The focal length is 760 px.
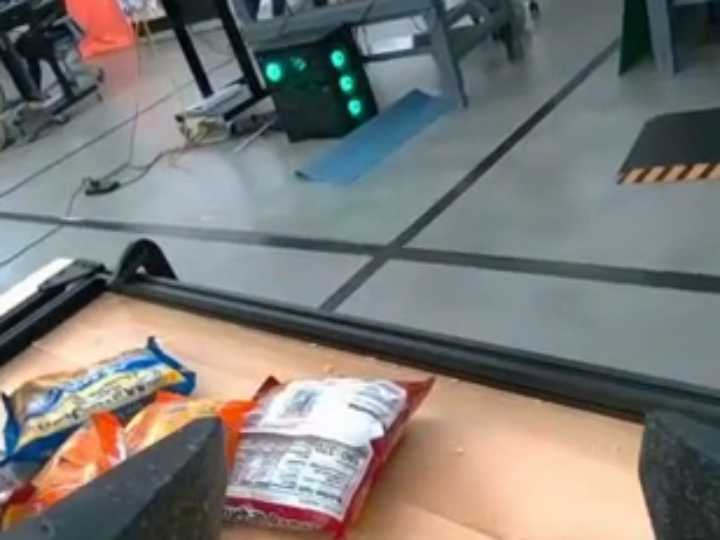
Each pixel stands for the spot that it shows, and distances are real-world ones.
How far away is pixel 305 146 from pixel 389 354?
3.36m

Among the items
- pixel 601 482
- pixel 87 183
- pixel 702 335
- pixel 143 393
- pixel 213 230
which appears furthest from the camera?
pixel 87 183

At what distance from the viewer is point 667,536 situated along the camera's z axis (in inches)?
3.76

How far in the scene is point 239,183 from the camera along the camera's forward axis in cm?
369.4

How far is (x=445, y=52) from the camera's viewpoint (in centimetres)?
343.4

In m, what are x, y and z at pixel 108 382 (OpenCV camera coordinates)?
(-0.189, 0.085, 0.568)

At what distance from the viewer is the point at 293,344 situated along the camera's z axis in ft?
1.99

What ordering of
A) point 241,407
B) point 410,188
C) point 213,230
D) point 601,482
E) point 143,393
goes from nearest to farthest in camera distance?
point 601,482
point 241,407
point 143,393
point 410,188
point 213,230

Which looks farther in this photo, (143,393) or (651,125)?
(651,125)

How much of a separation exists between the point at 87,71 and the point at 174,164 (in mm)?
1917

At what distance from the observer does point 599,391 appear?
42.3cm

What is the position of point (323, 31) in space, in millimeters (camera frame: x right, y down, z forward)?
(-159, -1041, 3435)

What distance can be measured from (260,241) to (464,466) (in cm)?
266.8

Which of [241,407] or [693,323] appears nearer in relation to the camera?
[241,407]

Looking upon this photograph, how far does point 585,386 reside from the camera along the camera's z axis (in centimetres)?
42.9

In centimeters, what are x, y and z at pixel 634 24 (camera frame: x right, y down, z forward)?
(111.6, -99.1, 316.5)

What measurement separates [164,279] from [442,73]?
290.4 cm

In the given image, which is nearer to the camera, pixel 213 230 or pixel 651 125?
pixel 651 125

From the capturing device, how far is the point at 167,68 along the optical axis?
5.59 meters

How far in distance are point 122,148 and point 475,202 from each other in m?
2.79

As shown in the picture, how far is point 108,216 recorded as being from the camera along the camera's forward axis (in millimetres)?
3898

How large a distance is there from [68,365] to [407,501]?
1.385 ft

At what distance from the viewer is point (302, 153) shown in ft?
12.35
